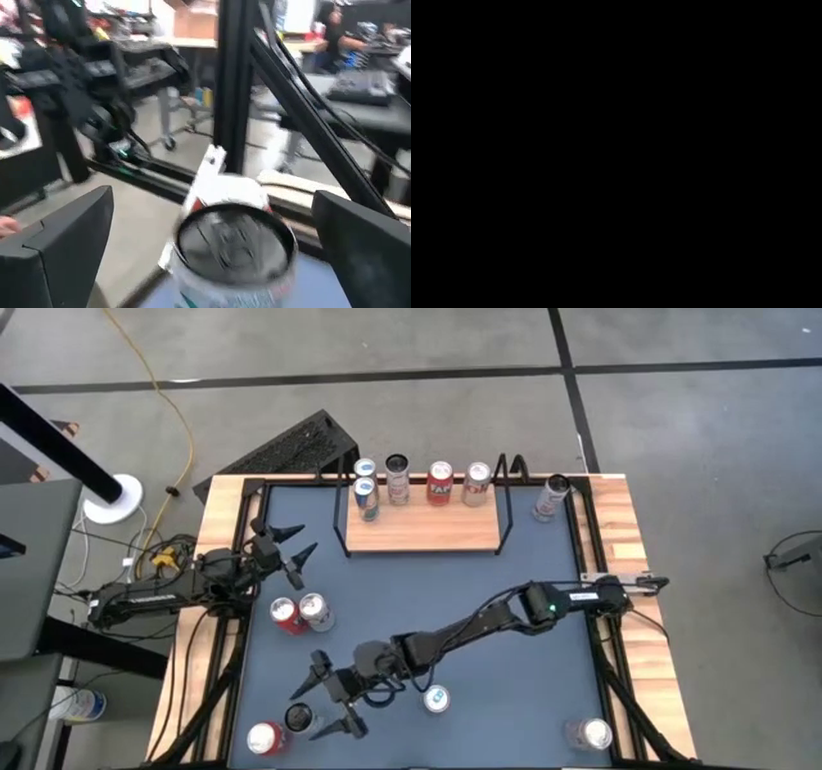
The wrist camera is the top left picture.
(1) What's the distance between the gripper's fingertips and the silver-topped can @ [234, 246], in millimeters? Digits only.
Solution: 26
